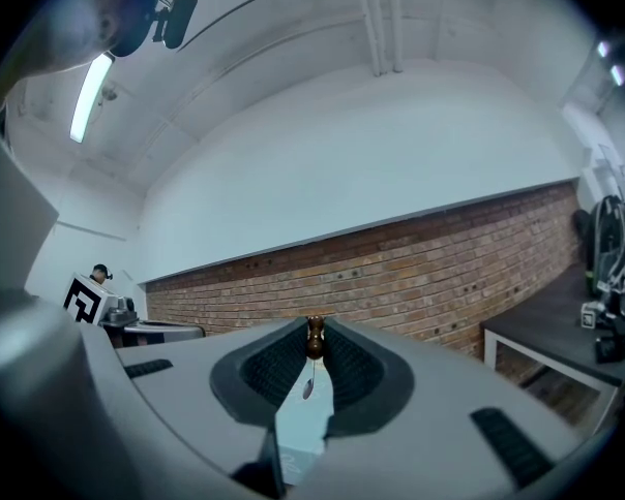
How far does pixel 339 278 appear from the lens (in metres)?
0.866

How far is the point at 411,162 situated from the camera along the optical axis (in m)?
0.685

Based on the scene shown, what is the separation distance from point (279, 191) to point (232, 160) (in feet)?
2.222

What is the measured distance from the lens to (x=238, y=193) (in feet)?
3.425

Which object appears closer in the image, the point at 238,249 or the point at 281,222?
the point at 281,222

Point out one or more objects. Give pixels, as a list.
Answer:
- table [298,422]
- spoon [308,389]

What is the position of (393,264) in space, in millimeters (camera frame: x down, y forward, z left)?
(83, 780, -436)

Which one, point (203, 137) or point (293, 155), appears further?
point (203, 137)

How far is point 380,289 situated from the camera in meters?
0.785

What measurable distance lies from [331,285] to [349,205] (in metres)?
0.455

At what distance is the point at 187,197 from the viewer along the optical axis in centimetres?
130.5

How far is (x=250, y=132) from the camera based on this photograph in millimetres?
1141

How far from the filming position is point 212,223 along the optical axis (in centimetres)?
108.9

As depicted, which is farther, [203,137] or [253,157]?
[203,137]

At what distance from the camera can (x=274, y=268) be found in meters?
1.011

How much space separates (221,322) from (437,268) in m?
1.531

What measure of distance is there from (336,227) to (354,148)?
1.663 feet

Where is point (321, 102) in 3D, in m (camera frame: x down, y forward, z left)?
(-1.171, 0.951, -0.067)
